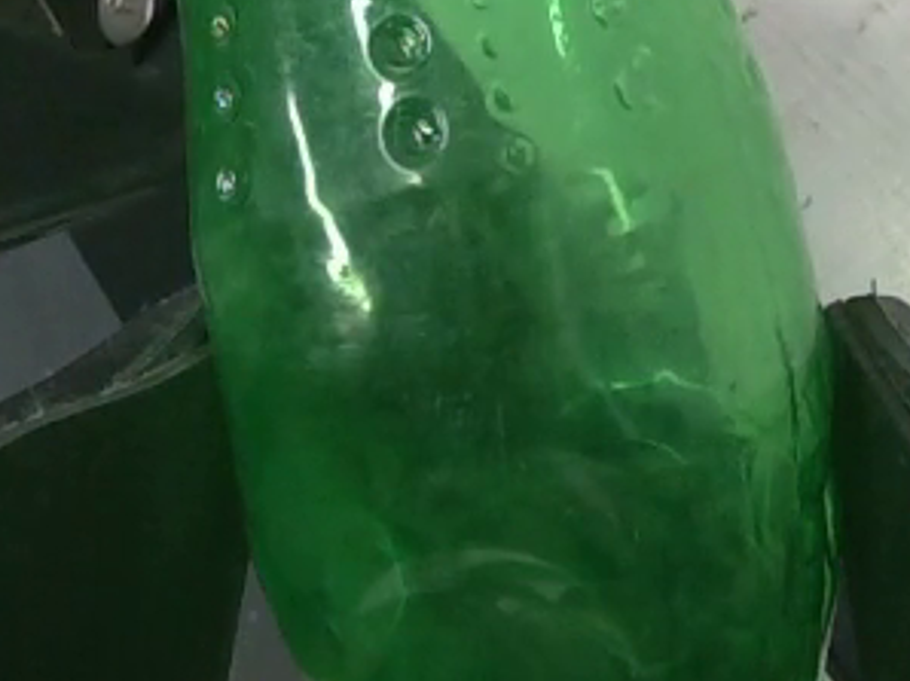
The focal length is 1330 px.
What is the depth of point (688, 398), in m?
0.103
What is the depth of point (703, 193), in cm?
11.0
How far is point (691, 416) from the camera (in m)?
0.103
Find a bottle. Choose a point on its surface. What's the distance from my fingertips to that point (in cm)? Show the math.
Where the fingertips would meet: at (546, 307), depth ≈ 14.9 cm
Bottle: at (499, 215), depth ≈ 10.3 cm
Forward = object depth − fingertip depth = 10.3 − 14.9 = -4.6 cm
Right of the fingertips ≈ -0.3 cm
Down from the fingertips ≈ -1.3 cm
Distance = √(forward² + right² + down²) = √((-4.6)² + (-0.3)² + (-1.3)²) = 4.8 cm
